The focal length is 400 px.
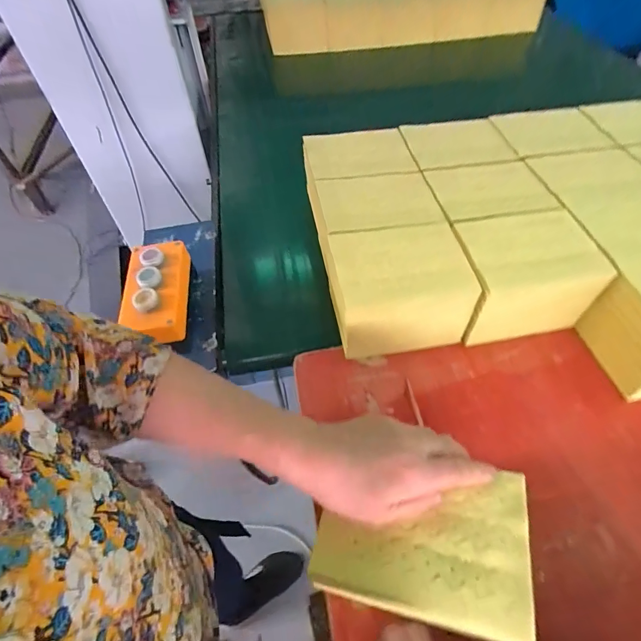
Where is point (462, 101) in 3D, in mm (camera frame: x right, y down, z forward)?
(546, -843, 1530)

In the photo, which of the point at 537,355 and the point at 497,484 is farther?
the point at 537,355

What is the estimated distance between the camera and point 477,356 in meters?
0.541

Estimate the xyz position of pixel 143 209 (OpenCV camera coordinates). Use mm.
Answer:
(-478, -301, 1076)

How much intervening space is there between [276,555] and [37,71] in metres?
1.286

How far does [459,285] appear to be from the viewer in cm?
47.2

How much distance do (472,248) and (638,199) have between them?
0.841 feet

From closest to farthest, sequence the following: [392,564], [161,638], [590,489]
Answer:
[161,638], [392,564], [590,489]

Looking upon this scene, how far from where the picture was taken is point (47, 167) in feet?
5.906

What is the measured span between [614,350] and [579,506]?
0.196 meters

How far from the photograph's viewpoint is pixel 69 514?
0.194 m

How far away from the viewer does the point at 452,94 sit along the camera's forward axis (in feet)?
4.831

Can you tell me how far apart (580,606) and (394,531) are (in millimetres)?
216

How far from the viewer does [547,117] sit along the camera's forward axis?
2.209ft

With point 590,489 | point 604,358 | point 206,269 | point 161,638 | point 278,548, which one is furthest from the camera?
point 278,548

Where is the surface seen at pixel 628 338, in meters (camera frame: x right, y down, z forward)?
(0.366, 0.021, 0.473)

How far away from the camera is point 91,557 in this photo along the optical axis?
0.635 feet

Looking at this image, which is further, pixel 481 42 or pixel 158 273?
pixel 481 42

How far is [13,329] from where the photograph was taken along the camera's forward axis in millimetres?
230

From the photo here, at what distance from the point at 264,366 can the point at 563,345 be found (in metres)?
0.414

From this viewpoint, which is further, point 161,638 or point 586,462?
point 586,462

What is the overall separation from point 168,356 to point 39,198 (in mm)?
2098

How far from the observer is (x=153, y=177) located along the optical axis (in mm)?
1004
